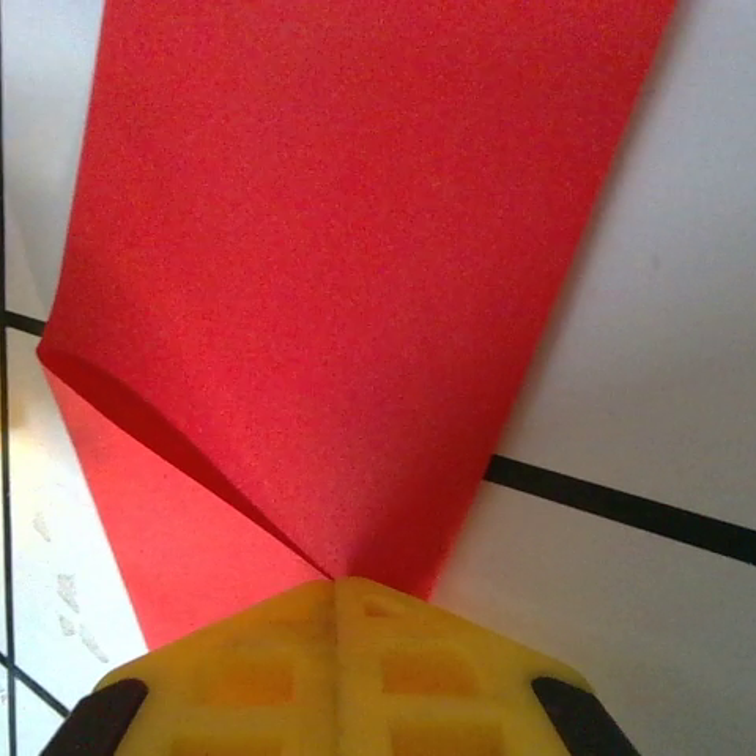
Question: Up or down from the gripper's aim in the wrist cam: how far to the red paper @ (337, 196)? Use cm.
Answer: up 5.6

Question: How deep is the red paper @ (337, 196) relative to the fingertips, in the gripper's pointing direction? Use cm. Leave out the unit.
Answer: 2.6

